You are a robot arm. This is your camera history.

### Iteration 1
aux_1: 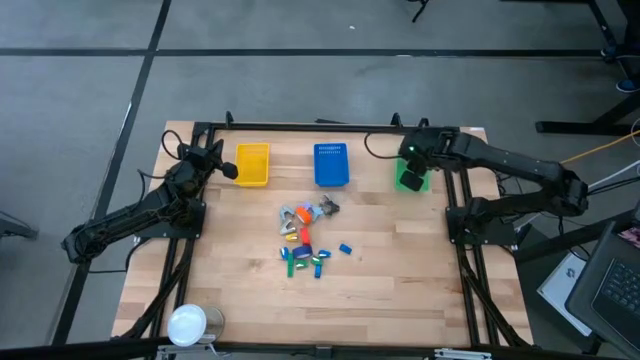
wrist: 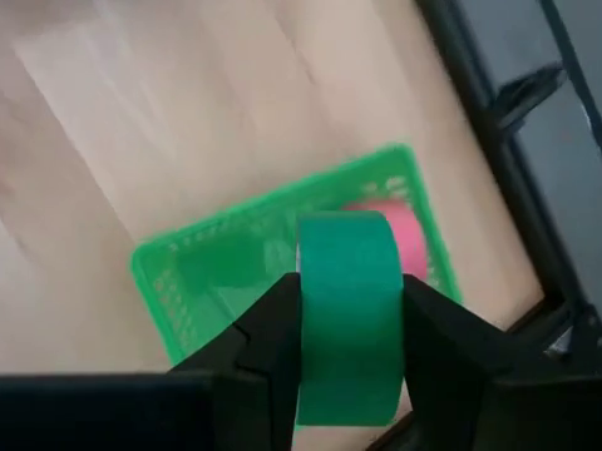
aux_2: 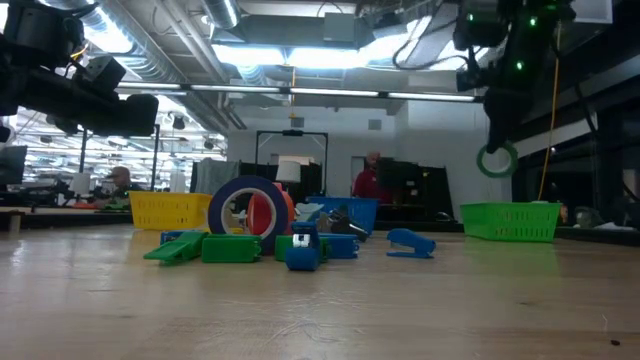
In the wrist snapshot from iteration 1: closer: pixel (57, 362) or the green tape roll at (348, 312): green tape roll at (348, 312)

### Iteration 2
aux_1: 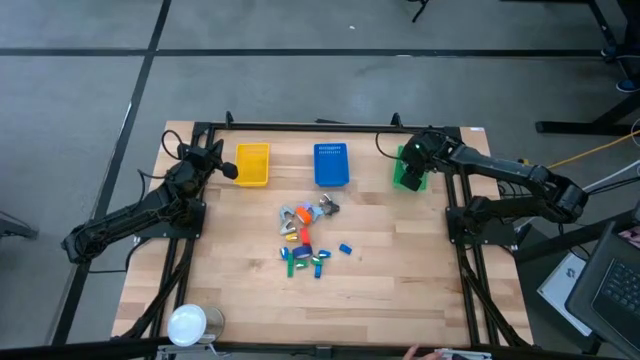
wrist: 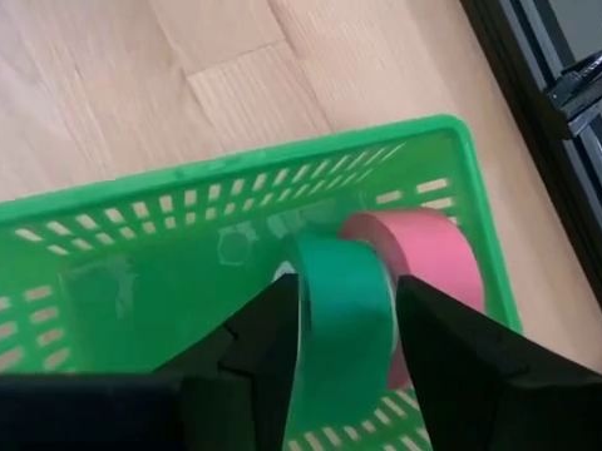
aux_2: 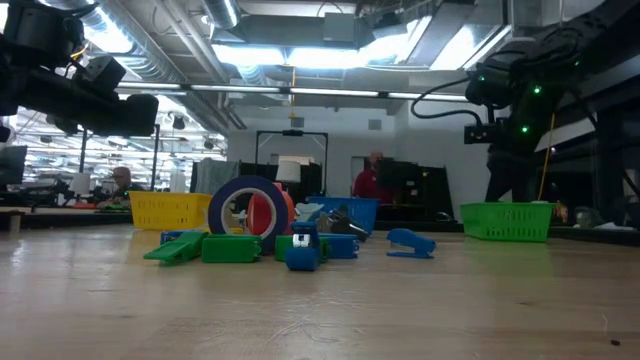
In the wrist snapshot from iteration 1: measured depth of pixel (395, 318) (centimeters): 9.3
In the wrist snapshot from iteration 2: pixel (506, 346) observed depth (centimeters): 6.5
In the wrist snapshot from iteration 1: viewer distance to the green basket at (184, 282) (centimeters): 23.8
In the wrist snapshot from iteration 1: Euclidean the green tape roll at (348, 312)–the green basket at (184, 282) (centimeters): 16.4
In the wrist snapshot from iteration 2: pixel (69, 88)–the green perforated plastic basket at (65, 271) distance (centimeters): 6.6
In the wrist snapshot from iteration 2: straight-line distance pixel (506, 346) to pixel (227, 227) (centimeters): 11.6
